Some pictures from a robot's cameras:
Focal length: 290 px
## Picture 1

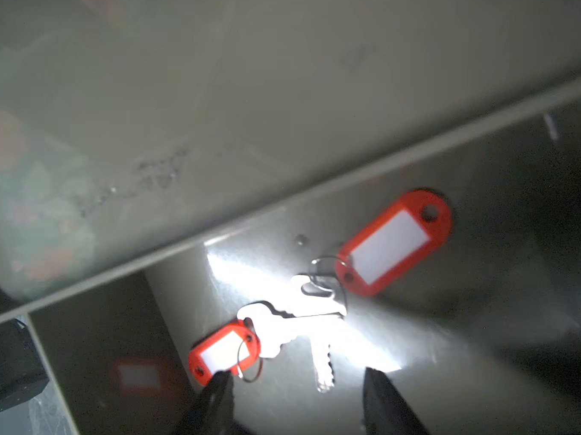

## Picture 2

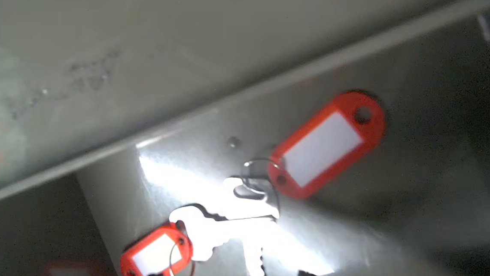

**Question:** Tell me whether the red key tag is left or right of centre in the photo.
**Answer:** right

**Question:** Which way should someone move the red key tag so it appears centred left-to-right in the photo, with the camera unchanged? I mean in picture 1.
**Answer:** left

